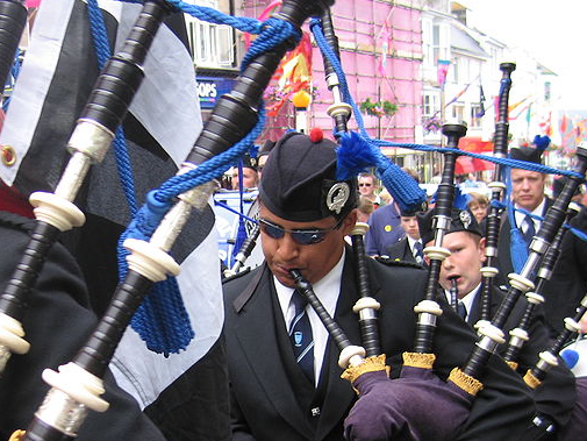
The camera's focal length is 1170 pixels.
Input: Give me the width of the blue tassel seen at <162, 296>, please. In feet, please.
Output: Somewhere near 0.2 feet.
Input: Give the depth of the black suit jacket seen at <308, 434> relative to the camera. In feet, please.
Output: Its depth is about 6.9 feet.
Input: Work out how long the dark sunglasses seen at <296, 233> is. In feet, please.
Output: I'd put the dark sunglasses seen at <296, 233> at 0.5 feet.
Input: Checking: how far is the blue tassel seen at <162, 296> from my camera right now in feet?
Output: That's 4.7 feet.
